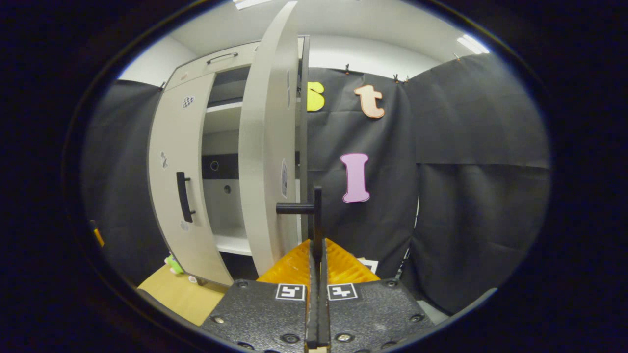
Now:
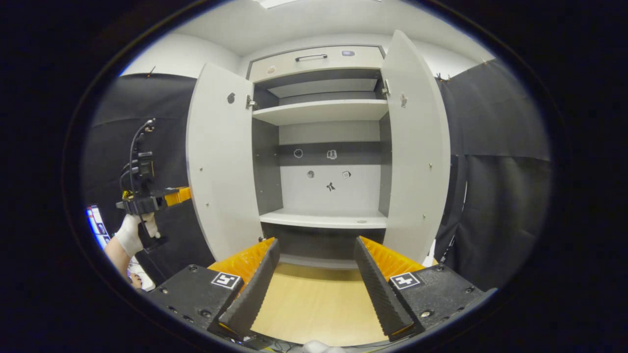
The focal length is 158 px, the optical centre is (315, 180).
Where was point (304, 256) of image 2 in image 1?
hidden
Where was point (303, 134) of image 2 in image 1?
[219, 145]
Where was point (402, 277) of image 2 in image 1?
on the gripper
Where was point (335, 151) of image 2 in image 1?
hidden
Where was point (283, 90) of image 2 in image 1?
hidden
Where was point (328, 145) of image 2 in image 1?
hidden
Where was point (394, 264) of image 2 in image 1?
on the gripper
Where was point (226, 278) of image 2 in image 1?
on the gripper
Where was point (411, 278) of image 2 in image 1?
on the gripper
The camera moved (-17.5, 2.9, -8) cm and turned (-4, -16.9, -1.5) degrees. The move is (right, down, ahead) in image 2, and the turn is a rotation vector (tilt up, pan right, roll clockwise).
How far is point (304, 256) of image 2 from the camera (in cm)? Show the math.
Same point in image 1: hidden, so can't triangulate
Depth: about 70.6 cm
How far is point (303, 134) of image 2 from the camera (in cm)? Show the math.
Same point in image 1: (219, 145)
Lens distortion: too large to triangulate
Depth: about 75.4 cm
